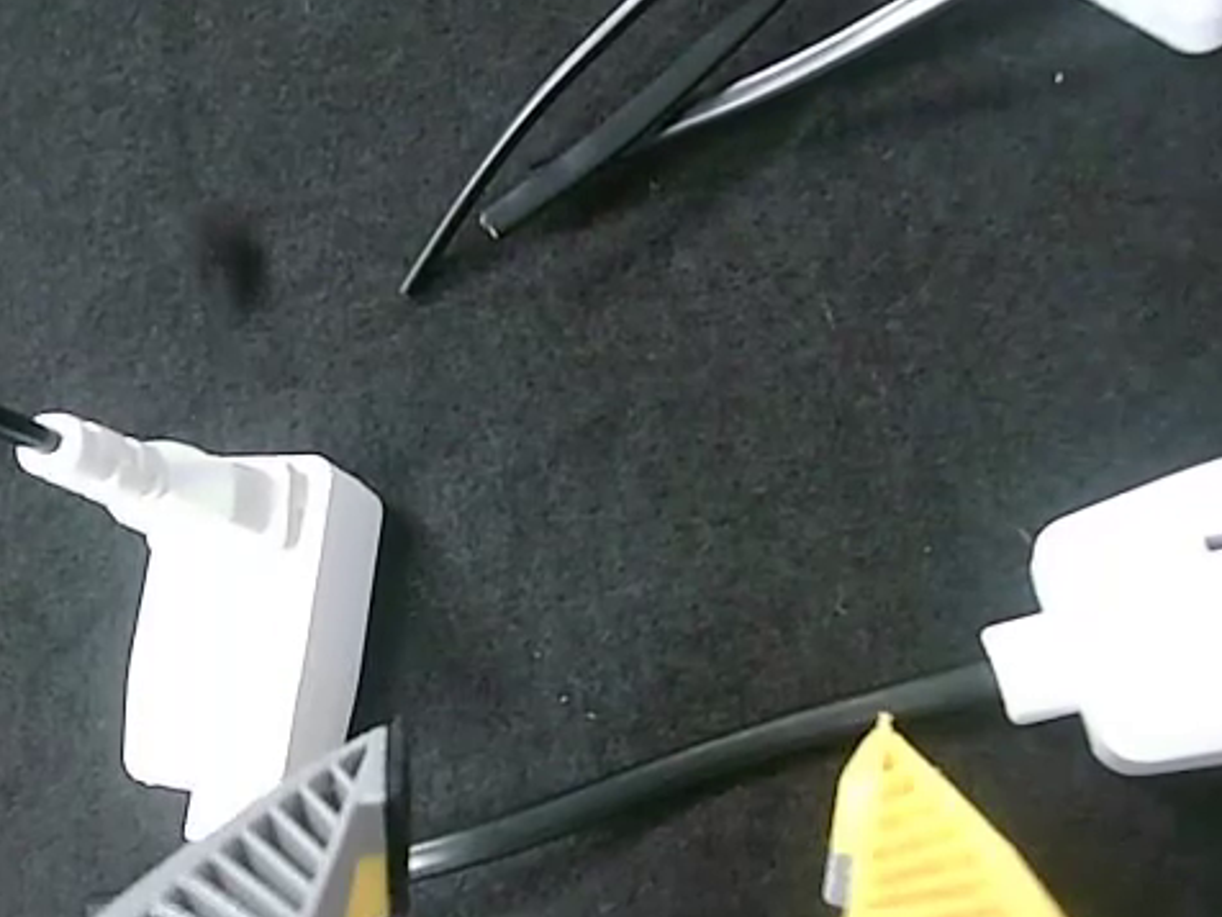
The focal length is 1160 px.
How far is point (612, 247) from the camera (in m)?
0.177
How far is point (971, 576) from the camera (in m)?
0.145
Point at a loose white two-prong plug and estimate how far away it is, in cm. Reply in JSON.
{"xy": [240, 633], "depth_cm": 16.2}
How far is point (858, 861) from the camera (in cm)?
11.0
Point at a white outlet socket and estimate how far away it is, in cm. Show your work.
Pixel: (1189, 622)
Opposite edges: (1142, 486), (1142, 774)
Span in pixels = 774 − 486 = 288 px
Physical span ≈ 3.0 cm
Depth = focal length × physical span / span in pixels = 1160 × 3.0 / 288 = 12.1 cm
